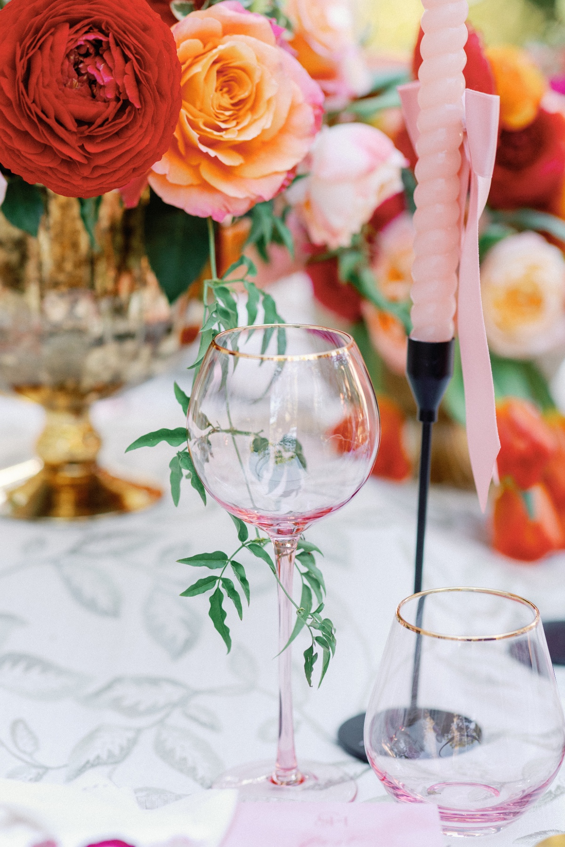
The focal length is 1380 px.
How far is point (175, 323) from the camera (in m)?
0.952
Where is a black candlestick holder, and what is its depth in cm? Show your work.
Pixel: (429, 399)
Opposite edges: (364, 758), (439, 341)
Size in pixels = √((439 - 364)² + (758 - 341)²) = 424 px
Real size ≈ 21.6 cm
Distance from the camera = focal length × real size / size in pixels = 1380 × 21.6 / 424 = 70.3 cm
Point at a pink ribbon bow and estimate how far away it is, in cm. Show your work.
Pixel: (469, 275)
Opposite edges: (466, 92), (483, 509)
Size in pixels = √((483 - 466)² + (509 - 92)²) = 417 px
Real size ≈ 20.4 cm
Distance from the camera = focal length × real size / size in pixels = 1380 × 20.4 / 417 = 67.5 cm
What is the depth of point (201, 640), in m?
0.819
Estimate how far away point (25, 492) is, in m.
0.999
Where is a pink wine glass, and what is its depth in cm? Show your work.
Pixel: (283, 480)
Opposite edges: (279, 324), (290, 799)
Size in pixels = √((290 - 279)² + (799 - 324)²) = 475 px
Real size ≈ 21.2 cm
Distance from the camera = focal length × real size / size in pixels = 1380 × 21.2 / 475 = 61.6 cm
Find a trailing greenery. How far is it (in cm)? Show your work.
Pixel: (289, 448)
Opposite edges: (207, 224), (309, 682)
Size in pixels = √((309 - 207)² + (682 - 224)²) = 469 px
Real size ≈ 22.3 cm
Distance from the camera = focal length × real size / size in pixels = 1380 × 22.3 / 469 = 65.6 cm
